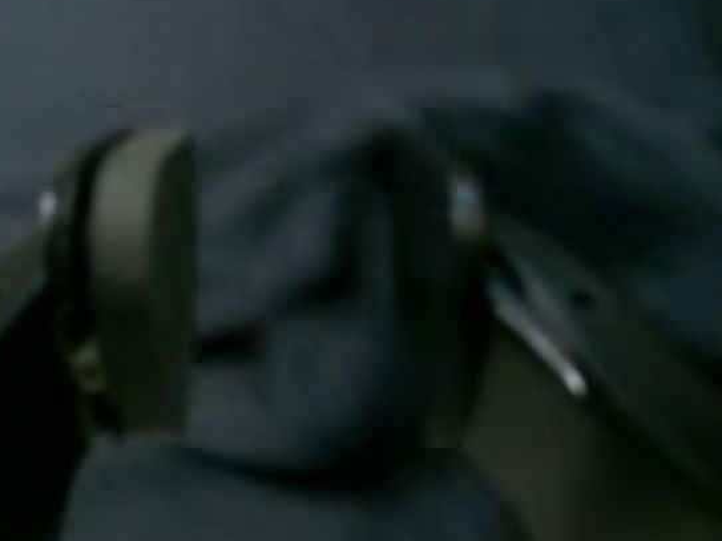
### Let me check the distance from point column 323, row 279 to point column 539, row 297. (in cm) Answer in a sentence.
In the real scene, point column 323, row 279 and point column 539, row 297 are separated by 9.9 cm, point to point.

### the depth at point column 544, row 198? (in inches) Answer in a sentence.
The z-distance from the camera to point column 544, row 198 is 6.7 in.

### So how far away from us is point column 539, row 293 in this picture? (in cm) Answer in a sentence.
In this image, the depth of point column 539, row 293 is roughly 8.3 cm.

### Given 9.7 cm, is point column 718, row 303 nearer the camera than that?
No.

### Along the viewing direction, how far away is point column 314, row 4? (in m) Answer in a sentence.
Point column 314, row 4 sits 0.205 m from the camera.

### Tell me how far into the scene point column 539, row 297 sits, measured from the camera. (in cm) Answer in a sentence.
The camera sees point column 539, row 297 at a depth of 8.3 cm.

